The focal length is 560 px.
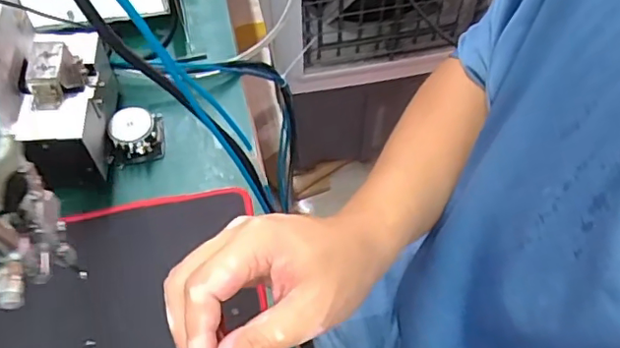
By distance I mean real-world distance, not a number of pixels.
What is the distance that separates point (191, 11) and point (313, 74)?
383 millimetres

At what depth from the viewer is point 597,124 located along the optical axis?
10.52 inches

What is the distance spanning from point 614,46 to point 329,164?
1.054 m

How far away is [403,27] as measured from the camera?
995 millimetres

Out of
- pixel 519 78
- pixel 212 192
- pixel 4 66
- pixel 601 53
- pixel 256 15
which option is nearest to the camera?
pixel 601 53

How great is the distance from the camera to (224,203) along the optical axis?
0.515 m

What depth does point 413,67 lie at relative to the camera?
1047 mm

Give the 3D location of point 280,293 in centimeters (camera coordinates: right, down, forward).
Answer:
(-1.7, 6.9, 32.4)

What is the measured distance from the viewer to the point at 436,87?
45.9 centimetres

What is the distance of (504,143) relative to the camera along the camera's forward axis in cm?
34.2

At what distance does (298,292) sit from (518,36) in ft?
0.661

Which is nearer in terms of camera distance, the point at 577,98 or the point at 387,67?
the point at 577,98

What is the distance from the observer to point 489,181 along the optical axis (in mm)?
352

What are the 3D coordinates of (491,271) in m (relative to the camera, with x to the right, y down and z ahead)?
(0.112, 0.060, 0.346)

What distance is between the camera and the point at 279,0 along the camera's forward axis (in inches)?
31.98

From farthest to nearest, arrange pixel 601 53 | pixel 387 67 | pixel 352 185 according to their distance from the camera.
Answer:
pixel 352 185 > pixel 387 67 > pixel 601 53

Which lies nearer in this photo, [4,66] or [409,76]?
[4,66]

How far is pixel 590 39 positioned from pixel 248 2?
1.517m

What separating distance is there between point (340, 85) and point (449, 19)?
225 mm

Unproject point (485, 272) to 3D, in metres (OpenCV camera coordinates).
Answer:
(0.110, 0.062, 0.352)

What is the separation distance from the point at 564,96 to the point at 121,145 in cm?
38.4

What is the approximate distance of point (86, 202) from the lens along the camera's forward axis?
50.9cm

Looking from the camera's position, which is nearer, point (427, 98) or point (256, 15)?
point (427, 98)
